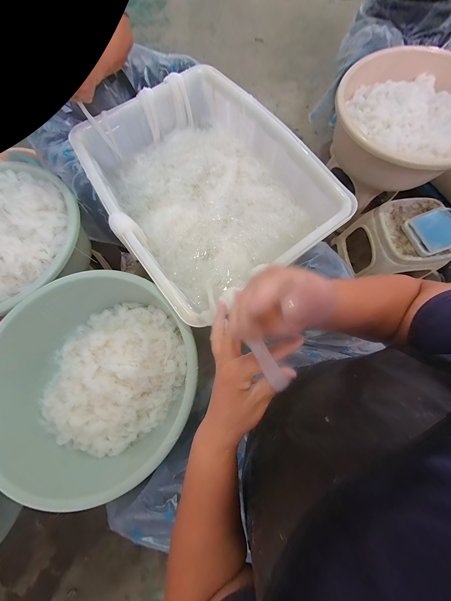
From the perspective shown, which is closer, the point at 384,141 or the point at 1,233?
the point at 1,233

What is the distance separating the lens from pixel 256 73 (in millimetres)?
1189

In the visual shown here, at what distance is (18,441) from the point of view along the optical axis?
456 millimetres

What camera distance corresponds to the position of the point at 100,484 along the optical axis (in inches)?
16.99

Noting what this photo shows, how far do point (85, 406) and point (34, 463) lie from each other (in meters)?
0.13

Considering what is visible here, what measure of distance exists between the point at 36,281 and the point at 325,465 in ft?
2.23

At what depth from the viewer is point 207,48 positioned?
1236mm

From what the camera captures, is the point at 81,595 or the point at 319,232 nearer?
the point at 319,232

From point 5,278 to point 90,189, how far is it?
12.24 inches

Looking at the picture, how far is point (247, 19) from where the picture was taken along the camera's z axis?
1.36m

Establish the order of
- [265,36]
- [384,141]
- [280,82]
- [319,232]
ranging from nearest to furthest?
[319,232] < [384,141] < [280,82] < [265,36]

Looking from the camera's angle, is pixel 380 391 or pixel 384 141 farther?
pixel 384 141

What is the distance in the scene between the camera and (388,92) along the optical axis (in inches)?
24.98

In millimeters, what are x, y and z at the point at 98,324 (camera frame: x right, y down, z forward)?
(-358, 69, 578)

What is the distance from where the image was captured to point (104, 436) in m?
0.49

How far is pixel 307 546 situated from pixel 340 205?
1.878ft

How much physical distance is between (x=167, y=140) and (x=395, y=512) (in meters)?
0.95

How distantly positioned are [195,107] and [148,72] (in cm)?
17.3

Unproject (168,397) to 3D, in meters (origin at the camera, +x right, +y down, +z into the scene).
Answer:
(-0.149, 0.254, 0.537)

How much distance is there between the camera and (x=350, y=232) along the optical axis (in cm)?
83.6

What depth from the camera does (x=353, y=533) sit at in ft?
0.46

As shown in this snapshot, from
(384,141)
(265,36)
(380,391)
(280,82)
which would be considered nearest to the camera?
(380,391)

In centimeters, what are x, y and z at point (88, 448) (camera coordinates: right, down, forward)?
(-33.5, 36.1, 50.1)
